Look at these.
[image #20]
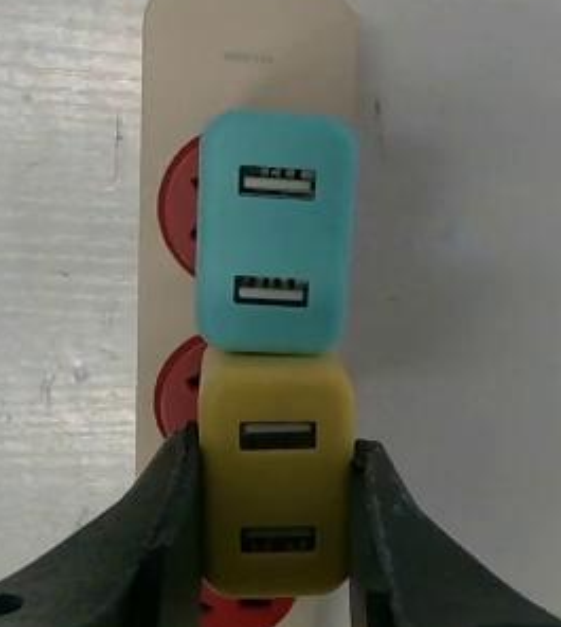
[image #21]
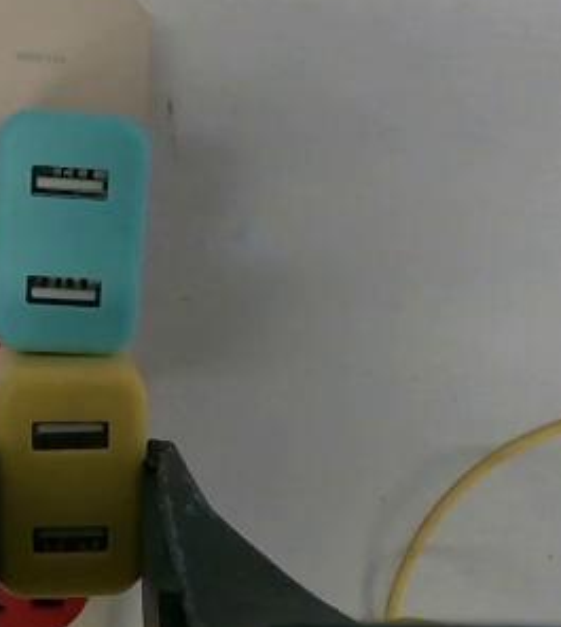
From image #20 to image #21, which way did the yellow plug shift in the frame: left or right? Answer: Left
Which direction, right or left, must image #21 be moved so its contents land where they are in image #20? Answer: Right
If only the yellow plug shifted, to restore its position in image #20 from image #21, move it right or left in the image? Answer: Right
